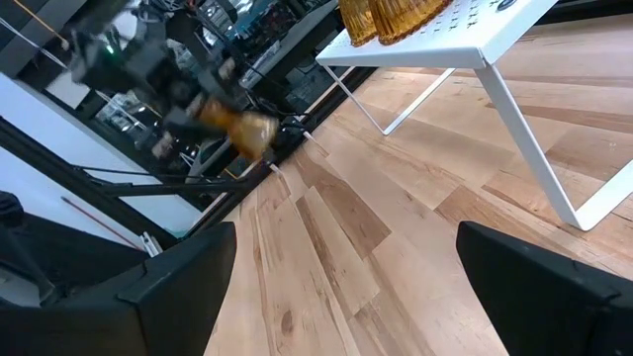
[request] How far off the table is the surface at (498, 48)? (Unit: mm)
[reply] 146 millimeters
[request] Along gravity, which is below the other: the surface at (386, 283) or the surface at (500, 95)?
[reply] The surface at (386, 283)
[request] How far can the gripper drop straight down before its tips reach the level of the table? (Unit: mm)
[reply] 159 millimeters
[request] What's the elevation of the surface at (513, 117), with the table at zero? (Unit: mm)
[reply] 107 millimeters
